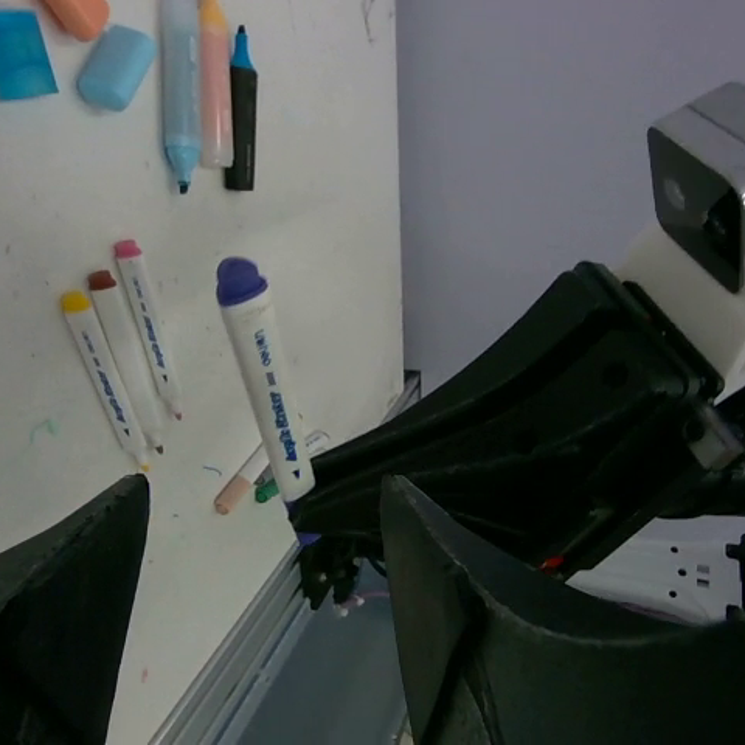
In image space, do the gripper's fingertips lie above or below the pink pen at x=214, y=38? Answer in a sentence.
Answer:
The gripper's fingertips appear below the pink pen at x=214, y=38 in the image.
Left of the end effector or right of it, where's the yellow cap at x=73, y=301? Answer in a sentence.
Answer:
Relative to my fingers, the yellow cap at x=73, y=301 is on my left.
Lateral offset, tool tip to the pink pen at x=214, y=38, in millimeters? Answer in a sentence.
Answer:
Seen from the wrist camera, the pink pen at x=214, y=38 is offset from the fingertips by 42 millimeters left.
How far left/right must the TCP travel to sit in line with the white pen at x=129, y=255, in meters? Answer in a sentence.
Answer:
In the left-right direction, the white pen at x=129, y=255 is displaced from the claw by 0.080 meters left.
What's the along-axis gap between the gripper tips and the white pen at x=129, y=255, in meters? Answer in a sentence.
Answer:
The axial distance from the jaws to the white pen at x=129, y=255 is 0.170 meters.
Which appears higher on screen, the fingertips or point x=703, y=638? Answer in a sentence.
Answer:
The fingertips are higher in the photo.
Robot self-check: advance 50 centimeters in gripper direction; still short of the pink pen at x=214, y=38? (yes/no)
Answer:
No
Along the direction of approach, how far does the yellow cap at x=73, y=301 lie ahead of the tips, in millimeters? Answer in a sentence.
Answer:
For the fingertips to be even with the yellow cap at x=73, y=301, the arm must advance 132 millimeters.
